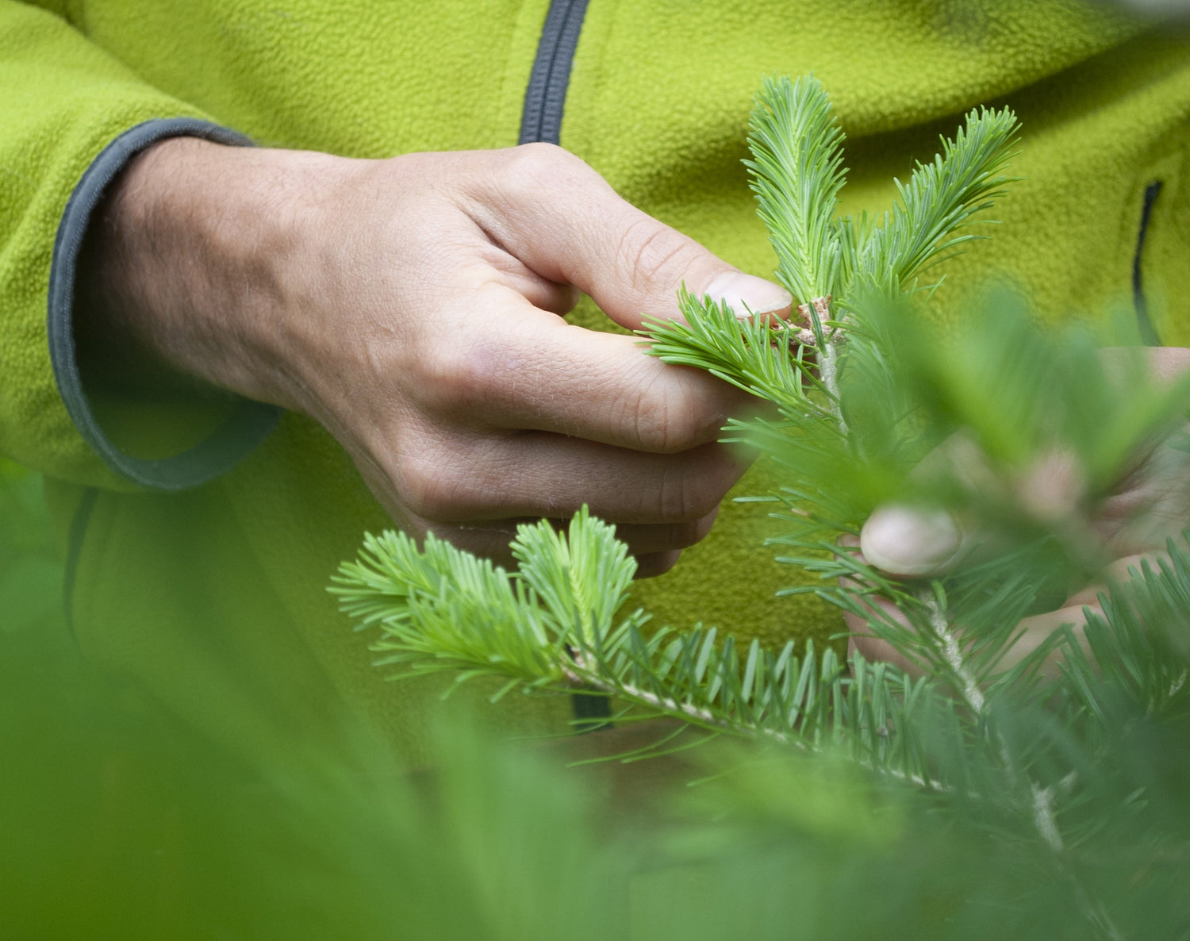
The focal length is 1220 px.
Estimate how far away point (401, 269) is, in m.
0.303
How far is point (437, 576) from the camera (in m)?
0.176
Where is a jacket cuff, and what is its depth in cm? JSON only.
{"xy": [69, 378], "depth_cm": 36.6}
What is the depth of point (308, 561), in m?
0.437
